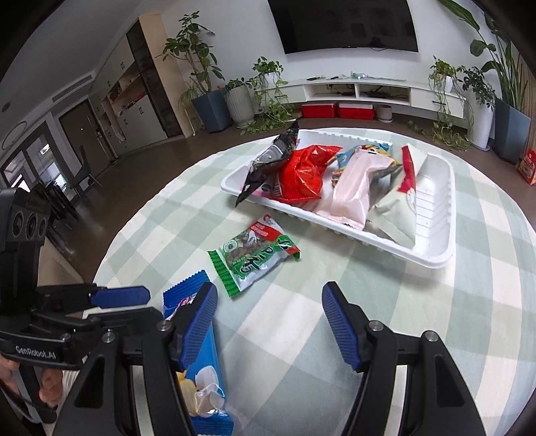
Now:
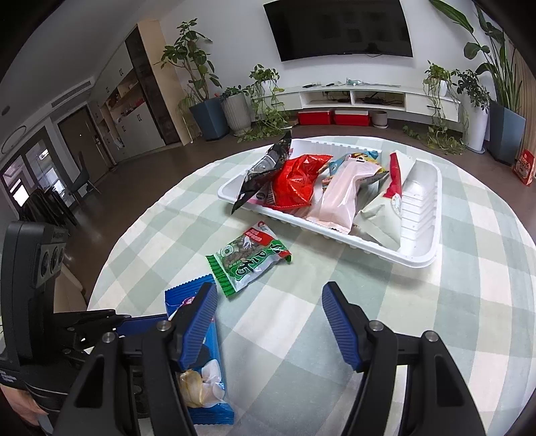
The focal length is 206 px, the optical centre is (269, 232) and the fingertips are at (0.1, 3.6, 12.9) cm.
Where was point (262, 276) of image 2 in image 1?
[269, 274]
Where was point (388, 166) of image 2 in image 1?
[401, 160]
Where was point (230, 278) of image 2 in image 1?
[233, 276]
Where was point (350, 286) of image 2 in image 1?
[362, 286]
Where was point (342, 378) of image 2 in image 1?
[353, 385]
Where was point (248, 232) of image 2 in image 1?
[253, 226]
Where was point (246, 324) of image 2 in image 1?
[250, 326]
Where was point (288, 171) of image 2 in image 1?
[296, 162]
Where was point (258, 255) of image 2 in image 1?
[264, 251]
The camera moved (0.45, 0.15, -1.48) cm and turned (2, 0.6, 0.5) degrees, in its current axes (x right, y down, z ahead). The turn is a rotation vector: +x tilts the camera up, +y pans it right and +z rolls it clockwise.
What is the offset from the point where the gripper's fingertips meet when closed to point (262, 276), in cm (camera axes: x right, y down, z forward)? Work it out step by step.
Match in image 1: (269, 274)
Lens distortion: small
Without the rotation = (269, 274) rotated by (-2, -0.6, -0.5) degrees = (267, 282)
Disparity in y = 282 − 276 = 6 px, too small to triangulate
Depth by eye ≈ 19.9 cm
Right of the camera = (x − centre x) × depth ÷ focal length = (262 − 269) × 19.9 ÷ 206 = -0.7 cm
Down from the camera = (y − centre y) × depth ÷ focal length = (276 − 232) × 19.9 ÷ 206 = 4.3 cm
Offset = (right, down, depth) − fingertips = (-0.7, 4.3, 19.9) − (0.1, 3.6, 12.9) = (-0.8, 0.7, 7.0) cm
Between the fingers? no
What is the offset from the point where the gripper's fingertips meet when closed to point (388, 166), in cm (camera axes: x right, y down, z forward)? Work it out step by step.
Match in image 1: (401, 160)
Lens distortion: too large to triangulate
Depth by eye ≈ 21.3 cm
Right of the camera ≈ 14.7 cm
Down from the camera ≈ -8.1 cm
Offset = (right, down, depth) − fingertips = (14.7, -8.1, 21.3) − (0.1, 3.6, 12.9) = (14.6, -11.7, 8.4) cm
Between the fingers? no
